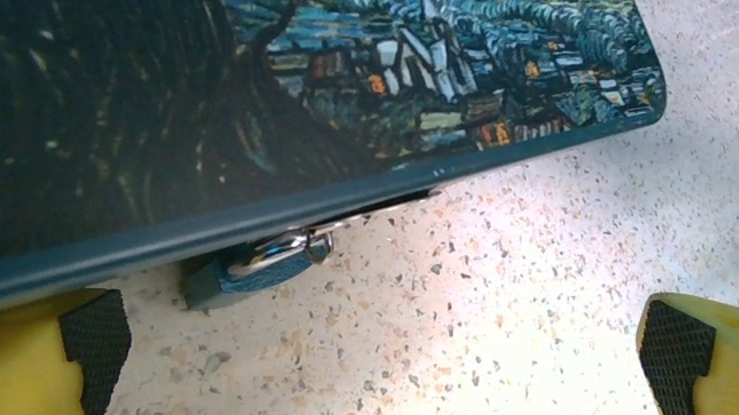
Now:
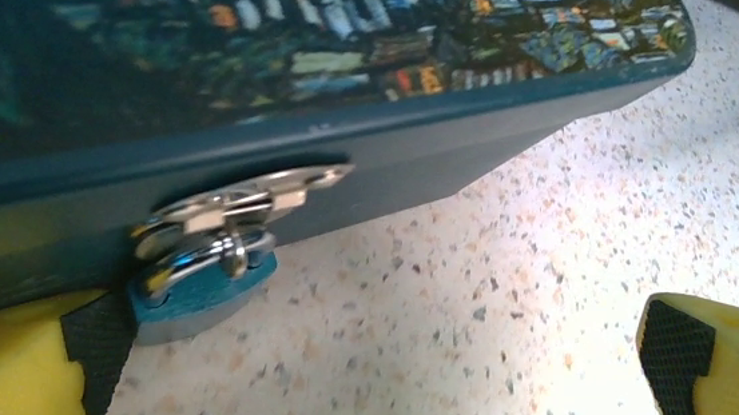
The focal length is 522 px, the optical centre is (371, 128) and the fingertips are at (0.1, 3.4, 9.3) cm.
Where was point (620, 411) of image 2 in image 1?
[533, 368]
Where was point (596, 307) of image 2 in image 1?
[529, 283]
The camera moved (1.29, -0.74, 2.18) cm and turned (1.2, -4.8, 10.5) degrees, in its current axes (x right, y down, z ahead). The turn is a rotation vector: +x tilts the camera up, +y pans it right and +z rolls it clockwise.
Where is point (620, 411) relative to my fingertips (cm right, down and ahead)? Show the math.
Same point in image 1: (533, 368)
Lens distortion: small
Without the rotation = (533, 368) rotated by (-1.2, 4.8, -10.5) degrees = (628, 351)
Parallax in y = 351 − 411 = -60 px
Pixels from centre = 351 − 128 = 223 px
Depth = (focal length × move down − pixels from centre × move ahead) / parallax = (522 × (-0.74) − 223 × 2.18) / (-60) = (-386.28 − 486.14) / (-60) = -872.42 / (-60) = 14.5 cm
Right of the camera ≈ 7.0 cm
Down from the camera ≈ 8.0 cm
From the fingertips = (right, down, depth) − fingertips = (7.0, 8.0, 14.5) − (0.1, 3.4, 9.3) = (6.9, 4.6, 5.2) cm
Between the fingers? no
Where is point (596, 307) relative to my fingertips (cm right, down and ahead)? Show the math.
Same point in image 1: (529, 283)
Lens distortion: small
Without the rotation = (529, 283) rotated by (-1.2, 4.8, -10.5) degrees = (607, 263)
Parallax in y = 263 − 307 = -44 px
Pixels from centre = 263 − 128 = 135 px
Depth = (focal length × move down − pixels from centre × move ahead) / parallax = (522 × (-0.74) − 135 × 2.18) / (-44) = (-386.28 − 294.3) / (-44) = -680.58 / (-44) = 15.5 cm
Right of the camera = (x − centre x) × depth / focal length = (596 − 371) × 15.5 / 522 = 6.7 cm
Down from the camera = (y − centre y) × depth / focal length = (307 − 128) × 15.5 / 522 = 5.3 cm
From the fingertips = (right, down, depth) − fingertips = (6.7, 5.3, 15.5) − (0.1, 3.4, 9.3) = (6.6, 1.9, 6.2) cm
Between the fingers? no
